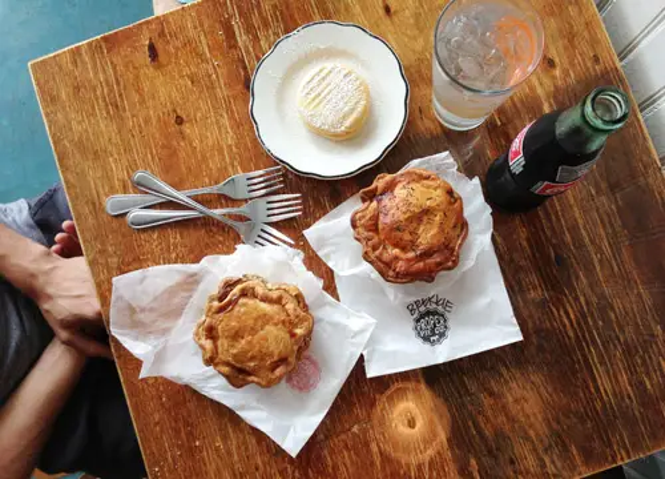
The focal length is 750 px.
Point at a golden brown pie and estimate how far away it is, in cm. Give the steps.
Location: (254, 330)
Opposite edges: (202, 350), (307, 309)
Span in the image = √((307 − 202)² + (350 − 309)²) = 113 px
True span ≈ 11.1 cm
Depth = focal length × true span ÷ span in the image = 750 × 11.1 ÷ 113 = 73.7 cm
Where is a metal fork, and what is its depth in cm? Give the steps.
Location: (225, 188)
Opposite edges: (107, 206), (281, 178)
Span in the image = √((281 − 107)² + (206 − 178)²) = 176 px
True span ≈ 18.9 cm
Depth = focal length × true span ÷ span in the image = 750 × 18.9 ÷ 176 = 80.5 cm
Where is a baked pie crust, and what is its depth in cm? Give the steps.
Location: (410, 225)
Opposite edges: (383, 174), (435, 276)
Span in the image = √((435 − 383)² + (276 − 174)²) = 114 px
True span ≈ 11.1 cm
Depth = focal length × true span ÷ span in the image = 750 × 11.1 ÷ 114 = 73.0 cm
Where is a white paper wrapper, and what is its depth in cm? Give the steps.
Location: (177, 354)
Opposite edges: (113, 293), (347, 375)
Span in the image = √((347 − 113)² + (375 − 293)²) = 248 px
True span ≈ 25.4 cm
Depth = focal length × true span ÷ span in the image = 750 × 25.4 ÷ 248 = 76.8 cm
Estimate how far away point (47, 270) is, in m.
0.876
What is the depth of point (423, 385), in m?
0.772
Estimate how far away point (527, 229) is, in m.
0.791
